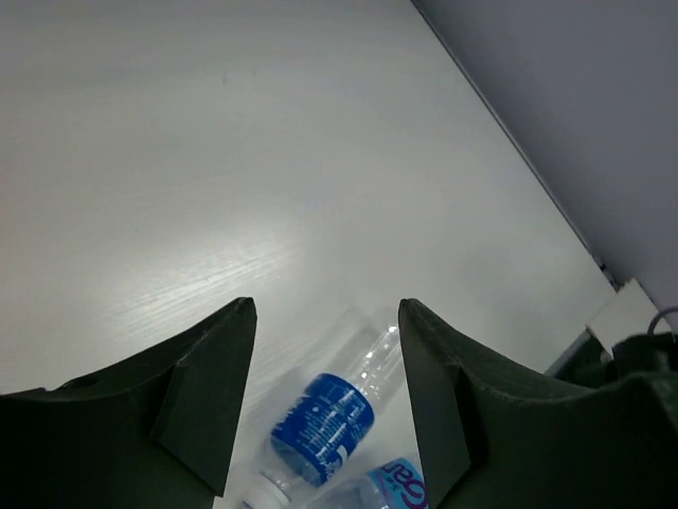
- Along the line the hand is pointing, how far ahead of the fingertips does the larger bottle at (323, 424) lie?
- 2.0 centimetres
- Is the gap between the fingertips and the smaller at (387, 488) smaller than 37 centimetres?
(A) No
(B) Yes
- B
